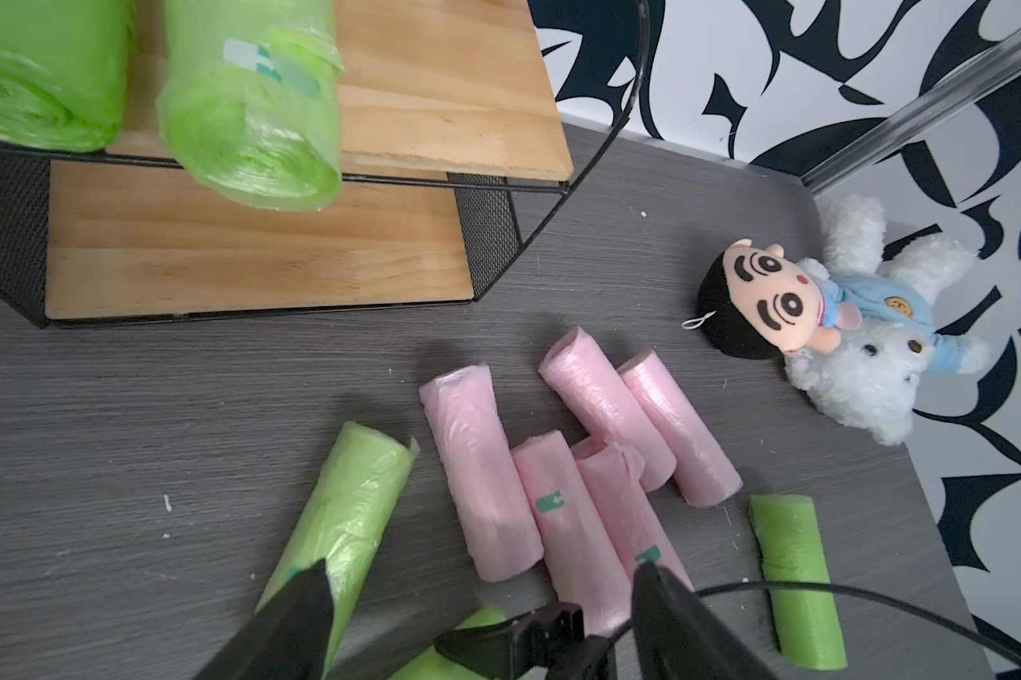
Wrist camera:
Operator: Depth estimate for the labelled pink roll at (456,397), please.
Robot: 30.5 centimetres
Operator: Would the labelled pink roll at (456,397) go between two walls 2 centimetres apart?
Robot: No
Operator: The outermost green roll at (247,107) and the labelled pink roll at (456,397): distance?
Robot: 20.6 centimetres
